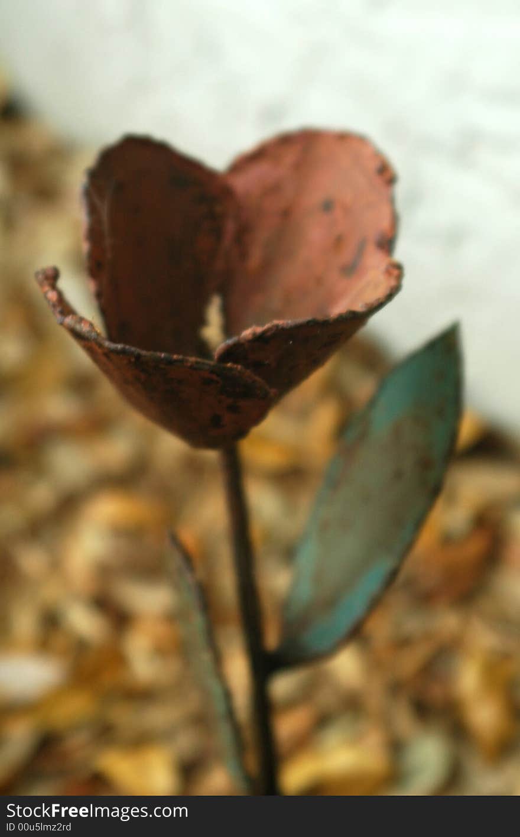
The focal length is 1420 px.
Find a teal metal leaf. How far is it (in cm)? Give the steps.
Location: (374, 501)
Endpoints: (289, 665), (455, 325)
Apparent size = √((455 - 289)² + (665 - 325)²) = 378 px
True size ≈ 11.5 cm
Depth = focal length · true size / apparent size = 1420 · 11.5 / 378 = 43.2 cm
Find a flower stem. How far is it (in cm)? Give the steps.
Location: (249, 621)
Endpoints: (232, 445), (272, 794)
Apparent size = √((272 - 232)² + (794 - 445)²) = 351 px
True size ≈ 11.0 cm
Depth = focal length · true size / apparent size = 1420 · 11.0 / 351 = 44.5 cm
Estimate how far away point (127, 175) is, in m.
0.39
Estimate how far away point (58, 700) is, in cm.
57.0
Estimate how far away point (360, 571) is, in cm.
43.3
